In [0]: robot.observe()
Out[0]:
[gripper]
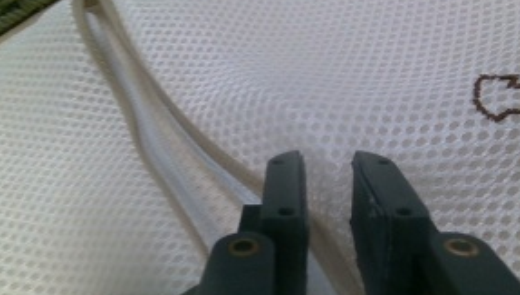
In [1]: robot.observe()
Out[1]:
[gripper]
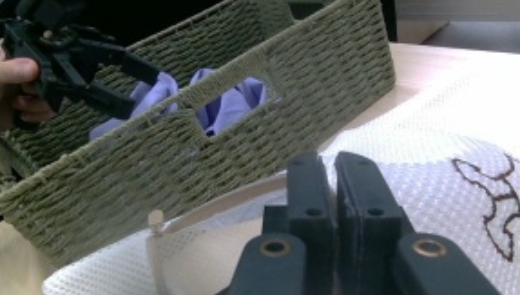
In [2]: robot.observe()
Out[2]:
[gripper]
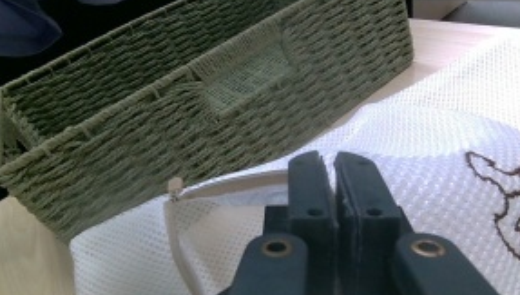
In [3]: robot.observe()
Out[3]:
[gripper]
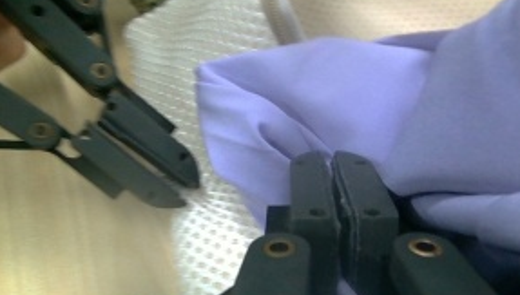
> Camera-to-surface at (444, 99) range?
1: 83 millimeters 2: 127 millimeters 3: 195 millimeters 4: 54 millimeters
1
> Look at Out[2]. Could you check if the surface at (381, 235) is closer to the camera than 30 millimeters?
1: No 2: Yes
1
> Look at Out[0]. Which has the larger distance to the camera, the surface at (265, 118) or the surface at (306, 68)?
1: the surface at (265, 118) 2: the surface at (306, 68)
2
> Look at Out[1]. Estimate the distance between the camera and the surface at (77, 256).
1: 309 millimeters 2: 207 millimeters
1
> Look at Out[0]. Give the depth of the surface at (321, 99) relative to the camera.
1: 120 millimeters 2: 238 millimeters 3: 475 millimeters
1
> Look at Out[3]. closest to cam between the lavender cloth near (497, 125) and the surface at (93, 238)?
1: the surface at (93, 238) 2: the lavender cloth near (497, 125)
2
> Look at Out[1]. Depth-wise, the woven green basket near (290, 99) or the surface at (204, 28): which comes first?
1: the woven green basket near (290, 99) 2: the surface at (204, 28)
1
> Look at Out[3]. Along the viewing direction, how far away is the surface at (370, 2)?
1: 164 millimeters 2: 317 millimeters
1
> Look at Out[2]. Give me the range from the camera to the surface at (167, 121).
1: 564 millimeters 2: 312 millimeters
2
